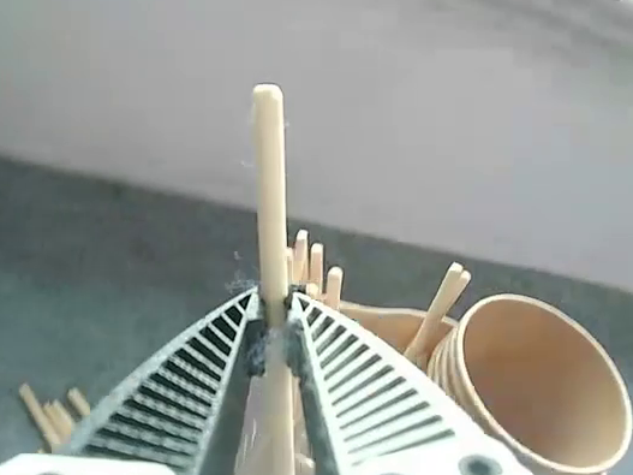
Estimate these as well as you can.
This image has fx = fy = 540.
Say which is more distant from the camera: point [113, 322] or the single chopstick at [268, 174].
point [113, 322]
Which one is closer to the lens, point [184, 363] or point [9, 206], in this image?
point [184, 363]
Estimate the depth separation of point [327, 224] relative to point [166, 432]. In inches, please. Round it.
approximately 17 inches
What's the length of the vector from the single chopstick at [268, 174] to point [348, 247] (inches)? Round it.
approximately 15 inches
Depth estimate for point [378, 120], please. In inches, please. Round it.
approximately 17 inches
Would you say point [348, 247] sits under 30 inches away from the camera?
yep
